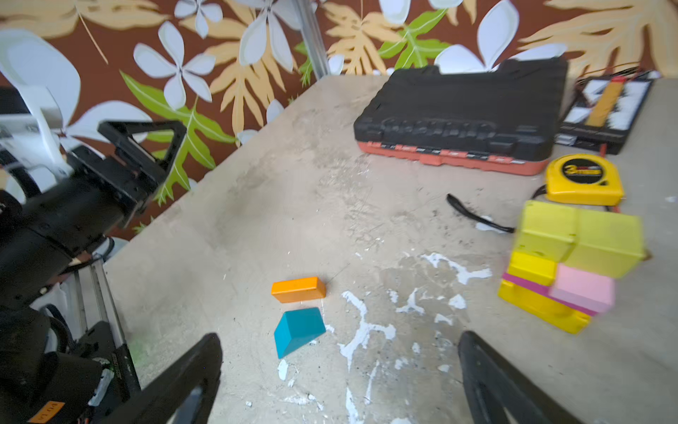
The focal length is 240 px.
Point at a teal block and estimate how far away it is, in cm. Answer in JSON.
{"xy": [302, 325], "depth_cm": 25.3}
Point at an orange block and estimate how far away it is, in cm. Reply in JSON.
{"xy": [304, 289], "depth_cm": 26.8}
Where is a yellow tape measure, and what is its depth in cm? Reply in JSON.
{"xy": [582, 177], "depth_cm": 25.2}
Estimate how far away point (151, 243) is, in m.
0.463
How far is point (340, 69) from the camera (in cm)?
74.3
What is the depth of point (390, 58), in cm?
61.6
